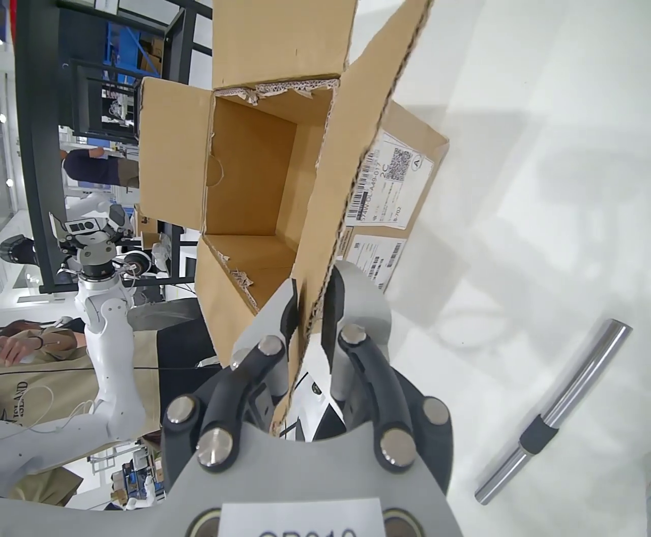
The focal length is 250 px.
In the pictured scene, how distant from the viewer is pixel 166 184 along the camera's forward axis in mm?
415

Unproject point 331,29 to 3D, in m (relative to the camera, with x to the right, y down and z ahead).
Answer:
(0.009, -0.142, 0.142)

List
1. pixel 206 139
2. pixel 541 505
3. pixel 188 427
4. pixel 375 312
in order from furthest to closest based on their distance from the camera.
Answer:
pixel 206 139 → pixel 541 505 → pixel 375 312 → pixel 188 427

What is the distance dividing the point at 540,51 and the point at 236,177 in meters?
0.41

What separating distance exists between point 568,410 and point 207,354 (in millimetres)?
936

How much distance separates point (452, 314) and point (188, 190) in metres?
0.44

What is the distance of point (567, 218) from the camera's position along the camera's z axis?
7.22 inches

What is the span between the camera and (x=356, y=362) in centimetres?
7.6

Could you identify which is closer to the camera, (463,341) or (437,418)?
(437,418)

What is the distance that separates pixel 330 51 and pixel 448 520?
0.687 ft

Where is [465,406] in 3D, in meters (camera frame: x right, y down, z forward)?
(0.158, 0.153, 0.254)

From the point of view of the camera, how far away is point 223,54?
28.2 centimetres

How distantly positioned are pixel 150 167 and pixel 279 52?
330mm

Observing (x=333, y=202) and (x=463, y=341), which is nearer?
(x=333, y=202)

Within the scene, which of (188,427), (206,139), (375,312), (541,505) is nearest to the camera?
(188,427)

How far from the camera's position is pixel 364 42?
0.33 m

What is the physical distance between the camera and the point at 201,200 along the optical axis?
422 millimetres

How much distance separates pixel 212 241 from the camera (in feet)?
1.45

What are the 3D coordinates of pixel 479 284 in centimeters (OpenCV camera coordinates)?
(16.1, 2.1, 24.0)

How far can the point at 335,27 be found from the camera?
0.456ft

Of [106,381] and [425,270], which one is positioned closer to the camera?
[425,270]

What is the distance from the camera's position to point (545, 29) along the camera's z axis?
0.580 feet

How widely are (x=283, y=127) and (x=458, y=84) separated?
0.919 feet
